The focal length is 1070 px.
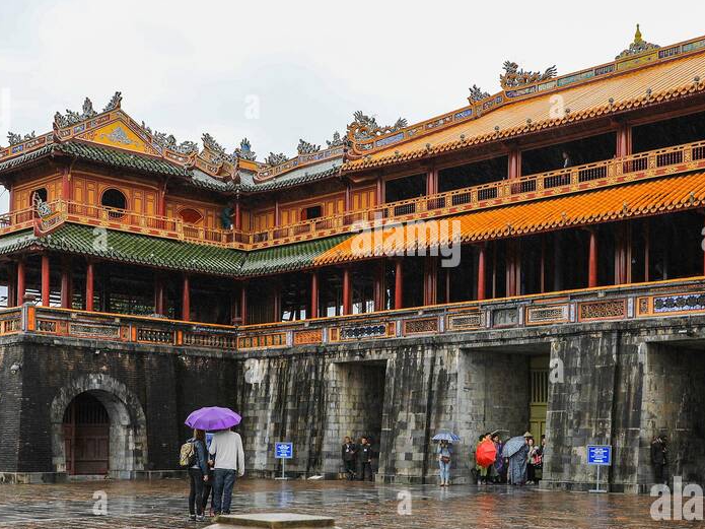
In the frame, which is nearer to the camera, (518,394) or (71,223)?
(518,394)

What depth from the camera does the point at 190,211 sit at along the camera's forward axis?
38.0m

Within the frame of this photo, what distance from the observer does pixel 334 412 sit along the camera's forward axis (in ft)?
98.1

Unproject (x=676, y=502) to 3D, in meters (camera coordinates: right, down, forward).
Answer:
(5.91, 4.34, 19.19)

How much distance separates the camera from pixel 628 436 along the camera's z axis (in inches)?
873

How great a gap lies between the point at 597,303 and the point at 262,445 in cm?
1268

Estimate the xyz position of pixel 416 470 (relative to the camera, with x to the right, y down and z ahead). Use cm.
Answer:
(160, 514, 2651)

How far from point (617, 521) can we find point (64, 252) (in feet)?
69.5

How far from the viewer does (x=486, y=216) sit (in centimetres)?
2936

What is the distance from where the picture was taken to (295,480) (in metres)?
28.7

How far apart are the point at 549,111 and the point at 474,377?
8890 mm

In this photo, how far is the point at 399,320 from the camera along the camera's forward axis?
28.2m

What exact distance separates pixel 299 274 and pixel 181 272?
3.96m

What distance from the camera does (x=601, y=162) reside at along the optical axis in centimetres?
2749

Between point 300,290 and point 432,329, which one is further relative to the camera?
point 300,290

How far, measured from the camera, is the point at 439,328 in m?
26.9

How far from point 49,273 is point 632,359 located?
18.9 meters

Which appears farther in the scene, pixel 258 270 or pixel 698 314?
pixel 258 270

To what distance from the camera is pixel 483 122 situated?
32535 mm

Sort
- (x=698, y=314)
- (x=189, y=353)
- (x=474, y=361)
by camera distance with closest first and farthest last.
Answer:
(x=698, y=314) → (x=474, y=361) → (x=189, y=353)

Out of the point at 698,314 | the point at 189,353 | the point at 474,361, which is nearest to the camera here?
the point at 698,314

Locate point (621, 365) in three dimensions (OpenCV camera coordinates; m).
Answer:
(5.78, 2.16, 22.68)

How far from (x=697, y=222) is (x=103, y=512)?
1594 centimetres
